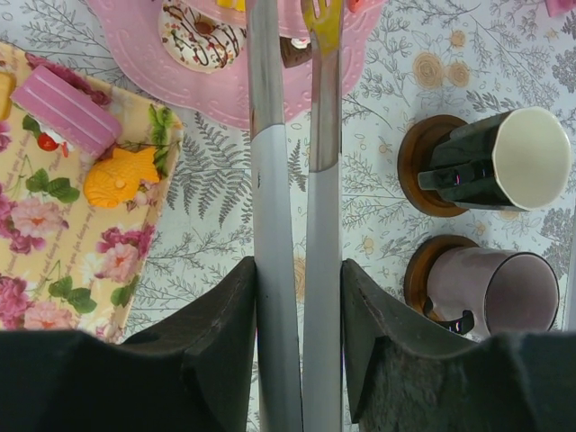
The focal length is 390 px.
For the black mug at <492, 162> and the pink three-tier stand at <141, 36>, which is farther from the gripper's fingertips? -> pink three-tier stand
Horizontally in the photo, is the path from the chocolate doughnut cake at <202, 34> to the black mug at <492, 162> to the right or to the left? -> right
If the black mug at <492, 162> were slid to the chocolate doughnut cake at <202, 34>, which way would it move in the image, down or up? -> up
